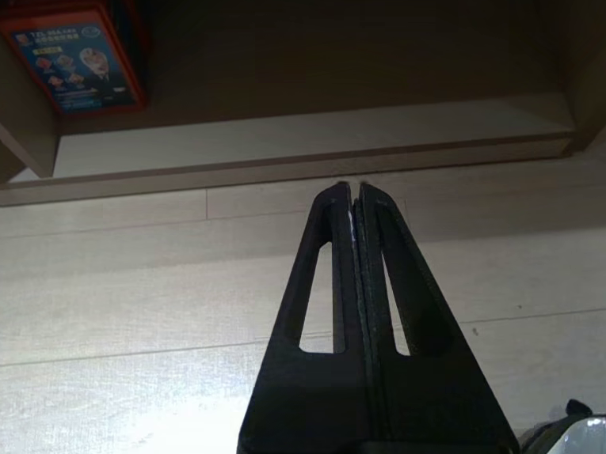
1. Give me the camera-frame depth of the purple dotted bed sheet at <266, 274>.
No purple dotted bed sheet in this image
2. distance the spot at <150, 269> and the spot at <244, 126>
About 254mm
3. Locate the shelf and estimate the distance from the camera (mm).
<306, 132>, 760mm
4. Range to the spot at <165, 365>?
About 705mm
